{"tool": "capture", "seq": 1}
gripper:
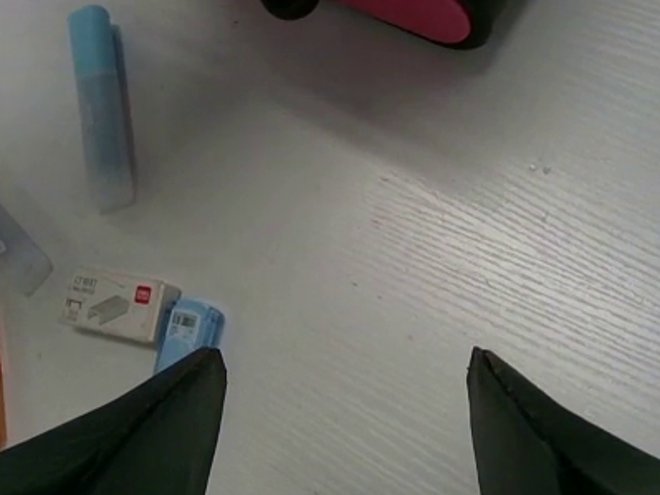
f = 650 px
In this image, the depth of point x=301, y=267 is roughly 314 millimeters.
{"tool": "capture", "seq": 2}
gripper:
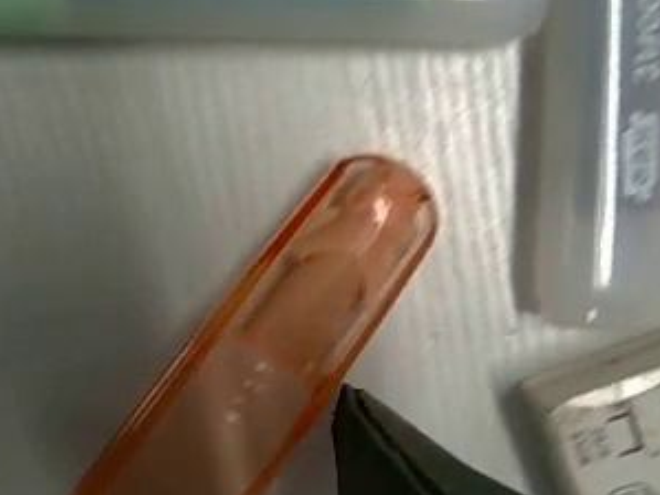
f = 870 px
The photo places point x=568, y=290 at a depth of 150 millimeters.
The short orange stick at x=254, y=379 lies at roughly 140 millimeters from the camera.
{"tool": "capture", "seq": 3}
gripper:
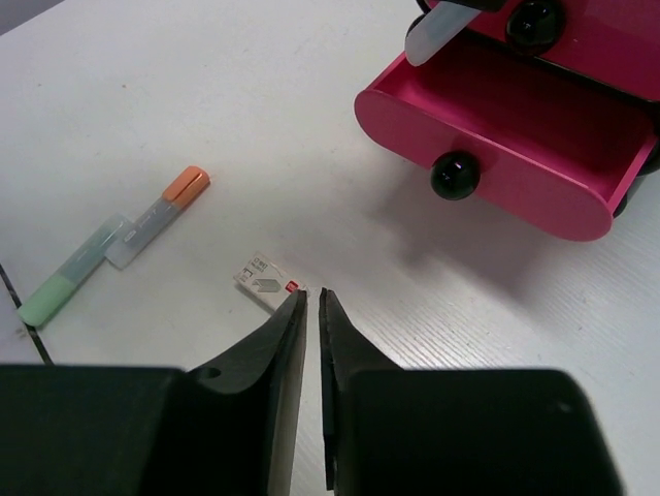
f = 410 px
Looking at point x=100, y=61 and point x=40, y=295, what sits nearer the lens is point x=40, y=295.
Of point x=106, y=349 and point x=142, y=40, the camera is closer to point x=106, y=349.
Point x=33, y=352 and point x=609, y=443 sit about 434 millimeters from each other.
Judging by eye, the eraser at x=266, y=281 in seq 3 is 321 millimeters from the camera.
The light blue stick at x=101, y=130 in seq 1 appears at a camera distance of 356 millimeters.
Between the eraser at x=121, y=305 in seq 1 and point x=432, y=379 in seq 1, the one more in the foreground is point x=432, y=379 in seq 1.
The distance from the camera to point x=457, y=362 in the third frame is 289 millimeters.
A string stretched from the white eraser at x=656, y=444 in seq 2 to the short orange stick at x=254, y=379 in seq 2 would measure 64 millimeters.
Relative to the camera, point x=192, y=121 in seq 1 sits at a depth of 357 millimeters.
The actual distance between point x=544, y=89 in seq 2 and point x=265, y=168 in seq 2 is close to 46 millimeters.
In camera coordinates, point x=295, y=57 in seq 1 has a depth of 347 millimeters.
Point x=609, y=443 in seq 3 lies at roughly 254 millimeters from the camera.
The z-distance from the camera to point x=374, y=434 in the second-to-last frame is 123 millimeters.
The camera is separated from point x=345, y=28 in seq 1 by 342 millimeters.
